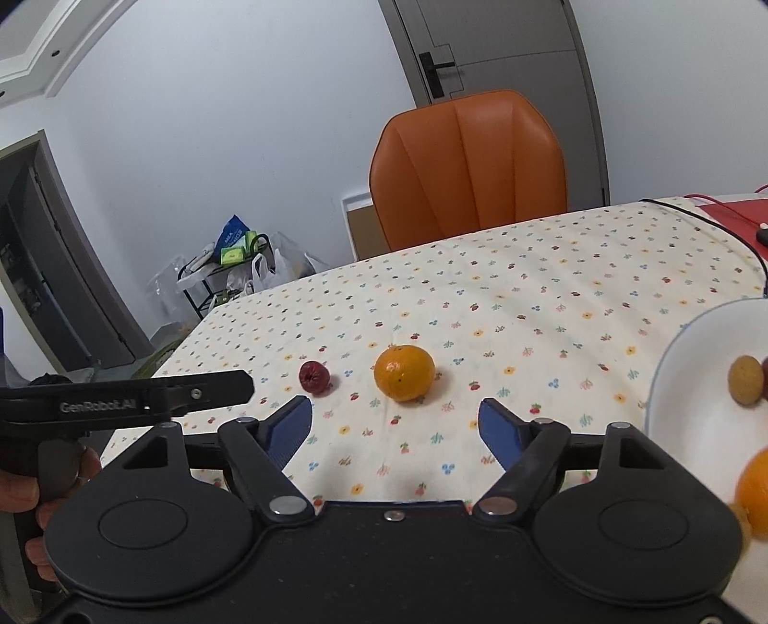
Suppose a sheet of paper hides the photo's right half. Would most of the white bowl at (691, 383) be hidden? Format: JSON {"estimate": "yes"}
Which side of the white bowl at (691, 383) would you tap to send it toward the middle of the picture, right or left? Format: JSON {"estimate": "right"}
